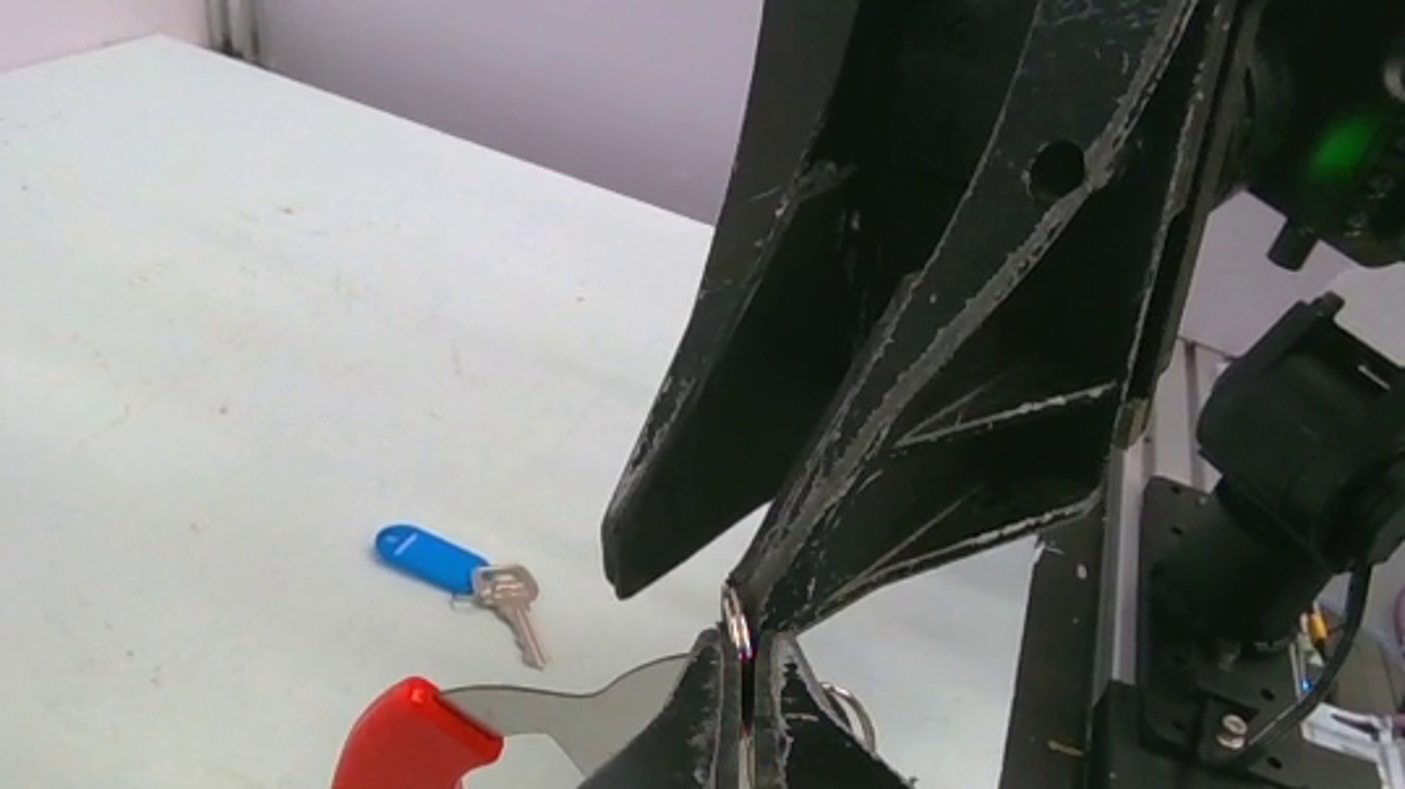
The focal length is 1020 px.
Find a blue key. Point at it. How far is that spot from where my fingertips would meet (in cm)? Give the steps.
Where the fingertips would meet: at (748, 646), depth ≈ 14.9 cm
Blue key: at (429, 557), depth ≈ 39.9 cm
Forward = object depth − fingertip depth = 39.9 − 14.9 = 25.0 cm
Right of the fingertips ≈ -12.8 cm
Down from the fingertips ≈ -0.5 cm
Total distance = √(forward² + right² + down²) = √(25.0² + (-12.8)² + (-0.5)²) = 28.1 cm
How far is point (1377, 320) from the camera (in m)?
0.389
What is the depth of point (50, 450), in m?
0.403
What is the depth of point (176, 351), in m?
0.467
